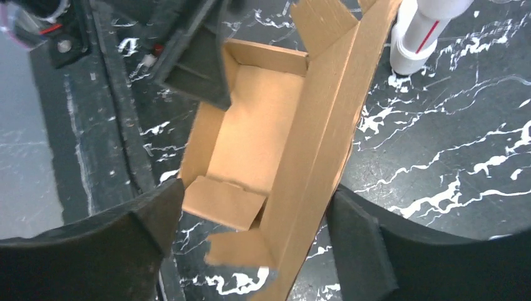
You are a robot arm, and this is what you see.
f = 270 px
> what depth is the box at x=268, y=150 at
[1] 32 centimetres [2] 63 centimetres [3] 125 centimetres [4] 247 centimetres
1
